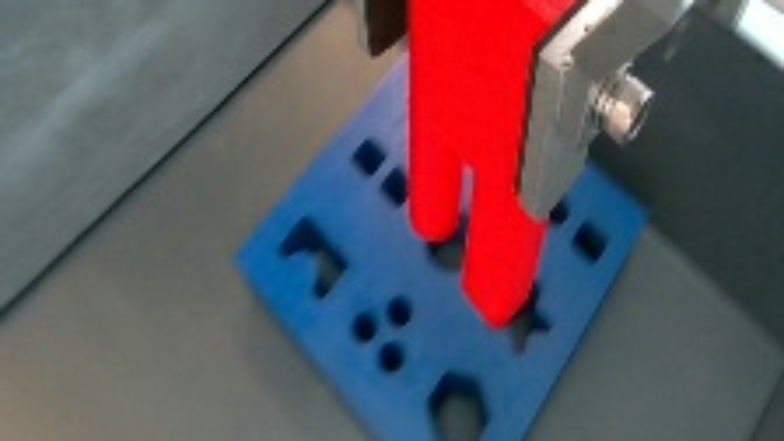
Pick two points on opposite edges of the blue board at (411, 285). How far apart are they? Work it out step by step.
Physical size ≈ 23.3 cm
Opposite edges: (278, 207), (559, 372)
Size in pixels = √((559 − 278)² + (372 − 207)²) = 326 px
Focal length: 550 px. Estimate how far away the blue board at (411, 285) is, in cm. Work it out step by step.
Distance from the camera = focal length × physical size ÷ size in pixels = 550 × 23.3 ÷ 326 = 39.3 cm
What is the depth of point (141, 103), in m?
0.494
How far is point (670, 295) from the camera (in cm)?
45.3
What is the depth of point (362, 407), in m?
0.374
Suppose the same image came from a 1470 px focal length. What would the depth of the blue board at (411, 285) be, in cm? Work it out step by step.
Distance from the camera = focal length × physical size ÷ size in pixels = 1470 × 23.3 ÷ 326 = 105.1 cm
